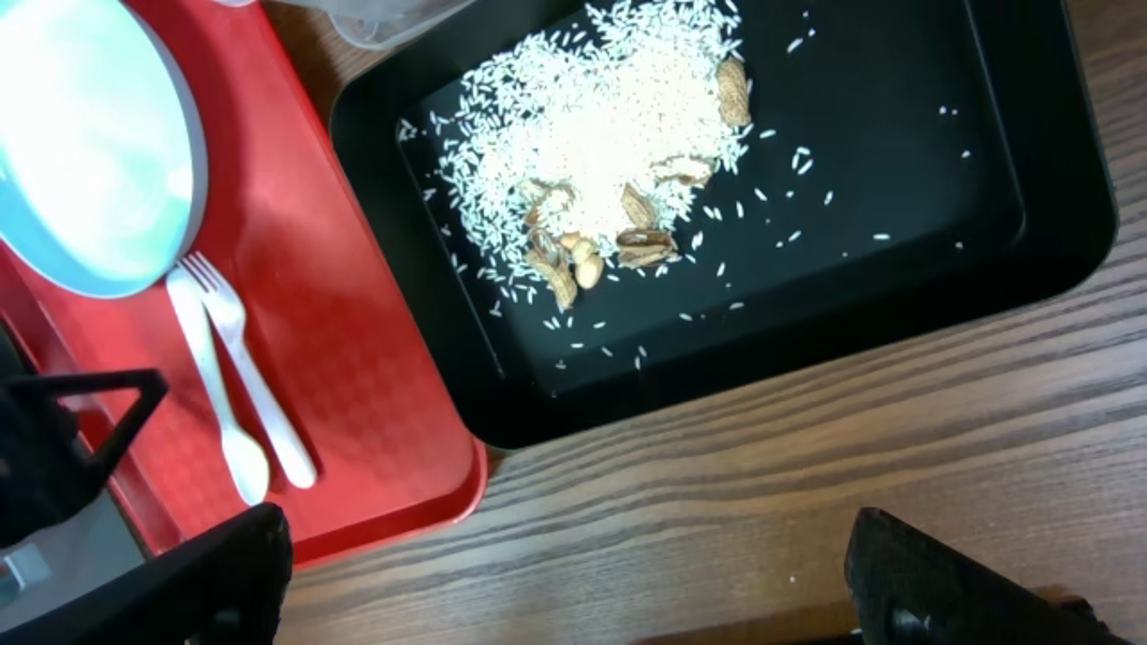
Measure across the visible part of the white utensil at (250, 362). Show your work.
Physical size ~ 16.0 cm
Edge pixels: (195, 252), (312, 485)
Apparent size = sqrt((312 - 195)**2 + (485 - 252)**2) = 261 px
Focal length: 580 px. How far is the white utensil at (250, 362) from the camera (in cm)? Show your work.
Depth = focal length * physical size / apparent size = 580 * 16.0 / 261 = 35.6 cm
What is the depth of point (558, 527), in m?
0.338
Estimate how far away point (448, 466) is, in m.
0.344
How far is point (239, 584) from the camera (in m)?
0.081
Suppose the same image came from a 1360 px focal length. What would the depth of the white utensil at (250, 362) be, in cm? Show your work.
Depth = focal length * physical size / apparent size = 1360 * 16.0 / 261 = 83.4 cm
